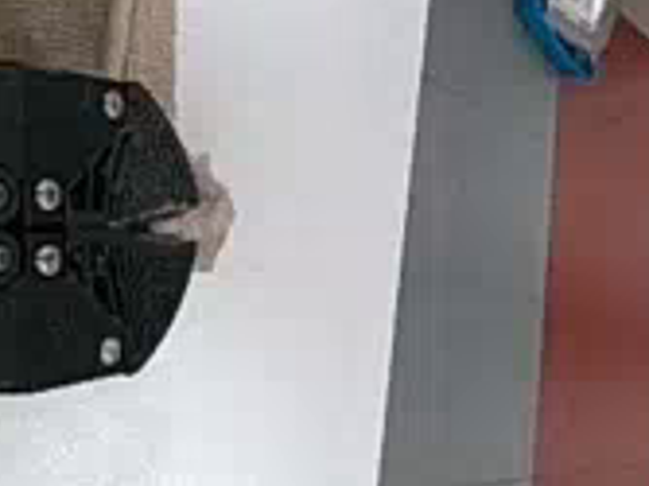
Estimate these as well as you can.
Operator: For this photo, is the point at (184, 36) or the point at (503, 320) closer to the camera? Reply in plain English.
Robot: The point at (184, 36), it seems.
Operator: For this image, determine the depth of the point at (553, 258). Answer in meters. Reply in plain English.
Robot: Estimated at 2.07 m.
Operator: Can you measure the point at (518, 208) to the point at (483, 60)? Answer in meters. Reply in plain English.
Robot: Around 0.36 m.
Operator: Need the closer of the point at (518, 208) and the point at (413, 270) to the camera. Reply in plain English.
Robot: The point at (413, 270) is nearer the lens.
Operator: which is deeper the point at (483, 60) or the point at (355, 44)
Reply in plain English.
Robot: That's the point at (483, 60).
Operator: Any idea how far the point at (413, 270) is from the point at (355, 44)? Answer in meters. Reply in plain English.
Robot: That's roughly 1.30 m.
